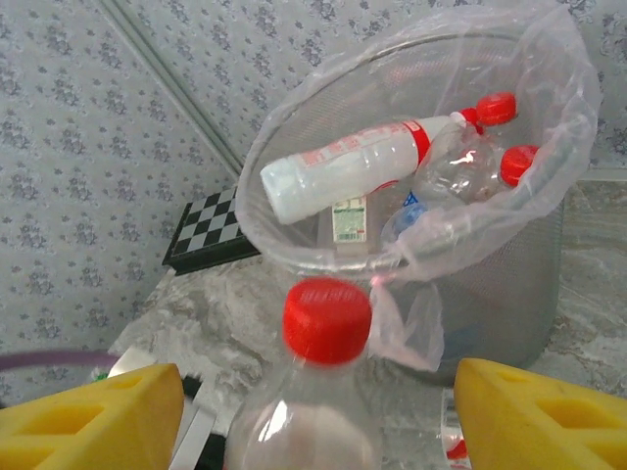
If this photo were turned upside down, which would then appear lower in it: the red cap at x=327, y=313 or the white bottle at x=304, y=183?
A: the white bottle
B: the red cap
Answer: A
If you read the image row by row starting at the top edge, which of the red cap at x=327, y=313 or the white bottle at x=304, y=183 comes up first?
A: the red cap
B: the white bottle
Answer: B
